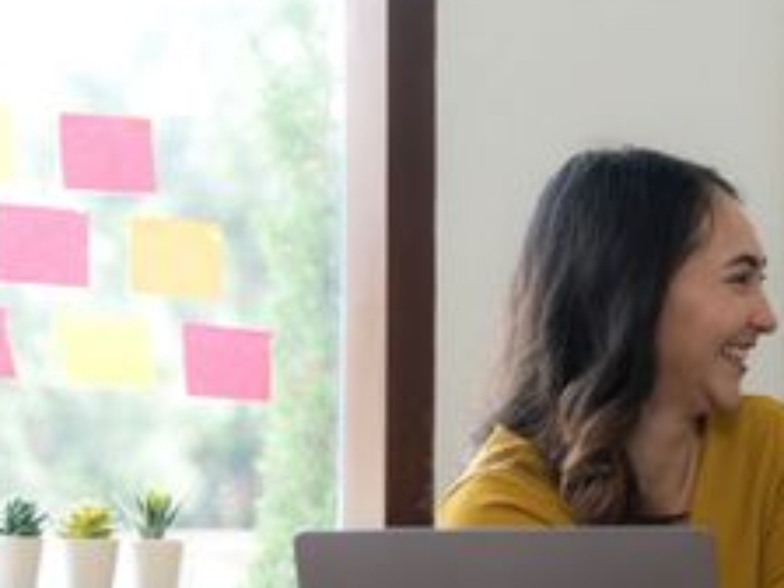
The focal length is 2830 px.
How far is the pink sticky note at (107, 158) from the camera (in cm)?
348.4
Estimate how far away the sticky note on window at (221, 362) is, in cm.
356.8
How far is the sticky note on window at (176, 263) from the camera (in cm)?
352.3
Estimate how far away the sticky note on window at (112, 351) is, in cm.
348.2
